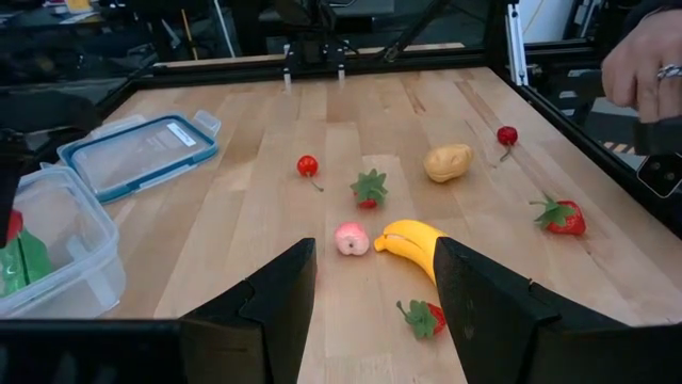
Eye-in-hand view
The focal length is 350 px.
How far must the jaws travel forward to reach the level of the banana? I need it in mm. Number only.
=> 168
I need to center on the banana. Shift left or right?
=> right
